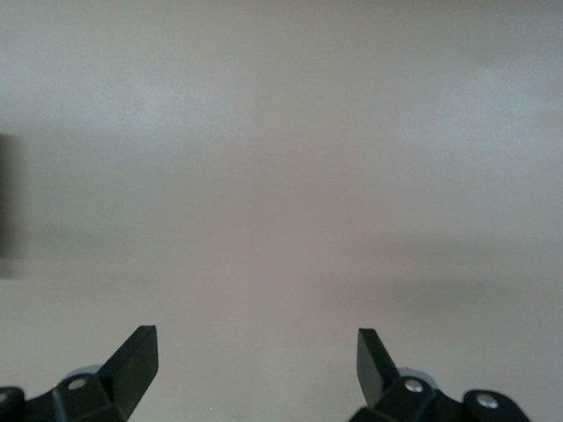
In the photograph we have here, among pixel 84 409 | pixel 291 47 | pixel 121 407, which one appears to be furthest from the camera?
pixel 291 47

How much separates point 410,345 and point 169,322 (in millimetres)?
426

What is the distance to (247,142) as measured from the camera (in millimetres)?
550

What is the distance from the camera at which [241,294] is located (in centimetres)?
58.9

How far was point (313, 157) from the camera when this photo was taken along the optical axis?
21.69 inches

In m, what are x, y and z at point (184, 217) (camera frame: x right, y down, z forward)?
(-0.167, 0.009, 0.572)

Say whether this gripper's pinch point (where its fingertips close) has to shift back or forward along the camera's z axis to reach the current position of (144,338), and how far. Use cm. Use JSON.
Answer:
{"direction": "back", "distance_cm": 2.7}

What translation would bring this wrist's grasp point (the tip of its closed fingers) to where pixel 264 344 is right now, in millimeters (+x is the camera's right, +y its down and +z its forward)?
(-24, 174, 438)

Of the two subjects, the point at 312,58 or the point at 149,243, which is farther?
the point at 149,243

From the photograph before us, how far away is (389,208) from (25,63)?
633mm

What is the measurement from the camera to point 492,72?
52.2cm

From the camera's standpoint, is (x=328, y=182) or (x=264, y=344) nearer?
(x=328, y=182)

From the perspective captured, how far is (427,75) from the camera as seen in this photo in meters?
0.53

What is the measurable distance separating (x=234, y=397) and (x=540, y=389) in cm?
54.5

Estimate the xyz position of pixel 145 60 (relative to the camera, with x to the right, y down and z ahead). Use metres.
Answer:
(-0.219, -0.242, 0.536)

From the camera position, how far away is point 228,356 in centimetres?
60.7

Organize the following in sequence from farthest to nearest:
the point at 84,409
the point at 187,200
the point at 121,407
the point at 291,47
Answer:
the point at 187,200
the point at 291,47
the point at 121,407
the point at 84,409

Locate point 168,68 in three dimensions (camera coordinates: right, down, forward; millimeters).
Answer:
(-183, -229, 537)

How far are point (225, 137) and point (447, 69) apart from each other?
363 mm

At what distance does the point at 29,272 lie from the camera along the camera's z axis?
0.59 meters

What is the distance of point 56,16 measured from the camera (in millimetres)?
530

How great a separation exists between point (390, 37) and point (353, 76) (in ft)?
0.26

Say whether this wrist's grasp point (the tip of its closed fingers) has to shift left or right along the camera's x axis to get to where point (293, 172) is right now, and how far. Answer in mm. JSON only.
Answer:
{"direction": "right", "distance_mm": 26}

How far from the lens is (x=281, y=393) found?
2.016ft

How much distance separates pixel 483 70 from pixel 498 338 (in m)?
0.45

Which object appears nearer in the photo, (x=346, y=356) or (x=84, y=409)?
(x=84, y=409)

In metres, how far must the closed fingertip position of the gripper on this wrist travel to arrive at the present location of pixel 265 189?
0.41
